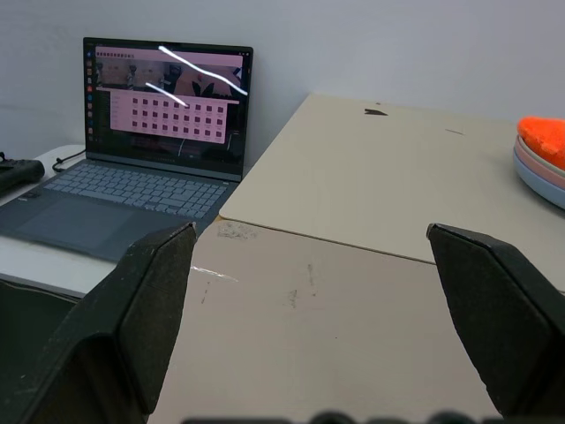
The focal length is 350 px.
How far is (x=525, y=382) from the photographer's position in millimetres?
66

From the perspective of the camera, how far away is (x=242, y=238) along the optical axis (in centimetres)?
27.4

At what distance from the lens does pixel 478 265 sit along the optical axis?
0.08 m

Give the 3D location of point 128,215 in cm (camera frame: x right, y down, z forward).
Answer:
(-22.8, 0.3, 51.8)

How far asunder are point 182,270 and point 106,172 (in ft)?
2.11

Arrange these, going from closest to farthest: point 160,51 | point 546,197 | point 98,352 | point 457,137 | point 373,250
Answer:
1. point 98,352
2. point 373,250
3. point 546,197
4. point 457,137
5. point 160,51

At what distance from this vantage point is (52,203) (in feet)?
1.73

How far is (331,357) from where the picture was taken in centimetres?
19.0

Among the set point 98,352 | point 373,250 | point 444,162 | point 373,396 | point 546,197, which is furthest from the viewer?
point 444,162

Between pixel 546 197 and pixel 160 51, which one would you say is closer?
pixel 546 197

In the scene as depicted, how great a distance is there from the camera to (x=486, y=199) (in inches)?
13.74

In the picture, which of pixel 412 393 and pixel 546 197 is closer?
pixel 412 393

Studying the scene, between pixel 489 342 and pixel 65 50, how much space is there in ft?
2.75

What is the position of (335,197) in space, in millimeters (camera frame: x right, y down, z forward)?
(52, -16, 338)

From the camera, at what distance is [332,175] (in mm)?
381

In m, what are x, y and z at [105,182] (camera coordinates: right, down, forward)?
(-0.310, -0.055, 0.613)

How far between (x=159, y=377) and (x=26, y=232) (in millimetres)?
490

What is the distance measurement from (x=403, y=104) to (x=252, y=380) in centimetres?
57.9

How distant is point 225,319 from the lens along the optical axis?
20.7 centimetres

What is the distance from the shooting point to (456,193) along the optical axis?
359mm

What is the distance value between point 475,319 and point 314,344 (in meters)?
0.13
